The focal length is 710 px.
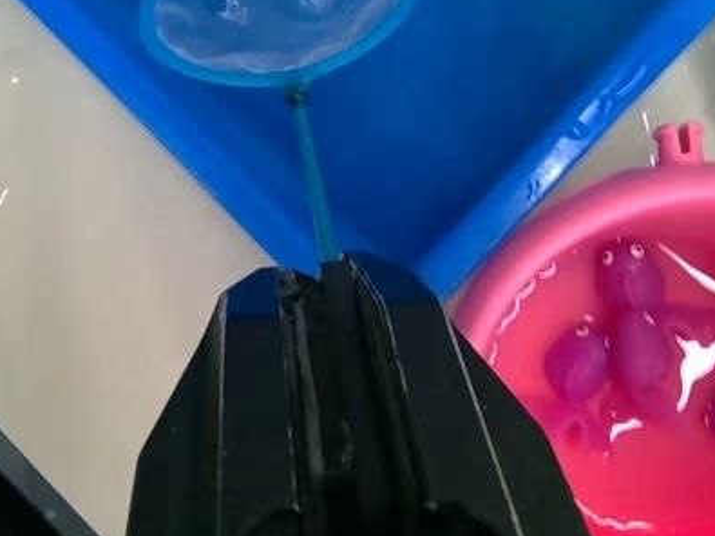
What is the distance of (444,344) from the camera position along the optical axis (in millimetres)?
70

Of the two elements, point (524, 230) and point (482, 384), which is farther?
point (524, 230)

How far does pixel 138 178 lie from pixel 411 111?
10.1 centimetres

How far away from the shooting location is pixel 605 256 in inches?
8.24

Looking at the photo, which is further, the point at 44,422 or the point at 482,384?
the point at 44,422

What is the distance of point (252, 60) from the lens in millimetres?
184

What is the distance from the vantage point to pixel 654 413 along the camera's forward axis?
0.705 ft

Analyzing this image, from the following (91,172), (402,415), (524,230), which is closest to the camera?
(402,415)

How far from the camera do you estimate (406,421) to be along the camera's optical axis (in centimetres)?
6.4

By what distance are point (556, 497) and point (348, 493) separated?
0.057ft

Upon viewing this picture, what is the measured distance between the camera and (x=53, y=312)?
0.852 feet

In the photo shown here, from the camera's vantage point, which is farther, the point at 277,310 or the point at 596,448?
the point at 596,448

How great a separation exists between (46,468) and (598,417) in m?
0.194

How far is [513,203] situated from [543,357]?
0.061m

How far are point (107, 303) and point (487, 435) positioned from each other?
0.715 feet

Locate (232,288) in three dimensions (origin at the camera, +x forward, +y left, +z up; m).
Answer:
(0.081, 0.014, -0.002)

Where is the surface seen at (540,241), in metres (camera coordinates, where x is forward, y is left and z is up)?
(0.160, -0.040, 0.006)

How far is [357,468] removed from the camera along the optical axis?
6.4cm

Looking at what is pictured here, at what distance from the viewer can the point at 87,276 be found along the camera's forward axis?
0.842 feet

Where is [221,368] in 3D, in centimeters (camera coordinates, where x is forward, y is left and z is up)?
(6.7, 1.3, -0.9)

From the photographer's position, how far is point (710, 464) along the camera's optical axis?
0.215m

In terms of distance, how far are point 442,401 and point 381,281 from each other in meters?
0.019

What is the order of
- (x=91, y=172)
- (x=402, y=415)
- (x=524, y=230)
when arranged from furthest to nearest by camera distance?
(x=91, y=172), (x=524, y=230), (x=402, y=415)
